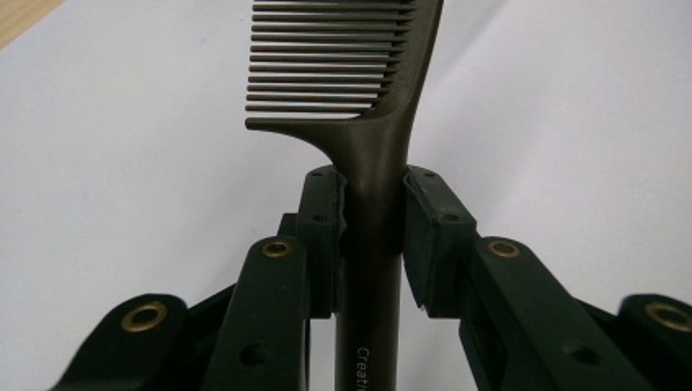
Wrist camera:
### From this vantage point, how far off is the spot at column 103, row 23 in cm? Format: JSON
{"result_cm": 24.5}

### From this vantage point, how far off is the spot at column 20, row 287 in cm? Format: JSON
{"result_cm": 18.6}

### From this vantage point, how far off is the spot at column 115, row 127 in cm? Format: JSON
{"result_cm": 21.6}

### From this vantage point, how far off is the spot at column 555, row 254 in cm? Format: JSON
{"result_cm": 18.0}

### From this vantage point, how far off is the spot at column 469, row 308 in cm? Format: JSON
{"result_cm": 7.5}

